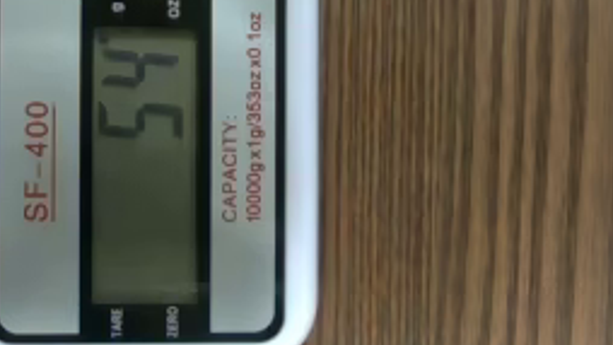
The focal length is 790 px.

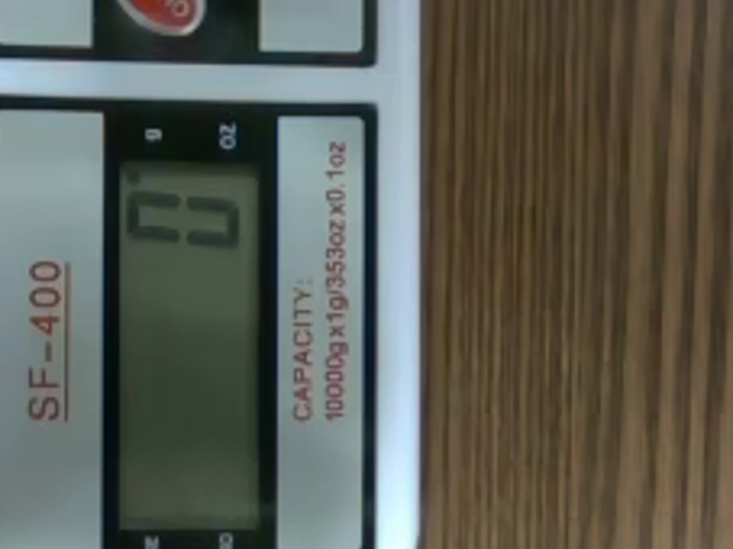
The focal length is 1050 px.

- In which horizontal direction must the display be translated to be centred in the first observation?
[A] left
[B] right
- B
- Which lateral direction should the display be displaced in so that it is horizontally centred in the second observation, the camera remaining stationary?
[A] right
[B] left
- A
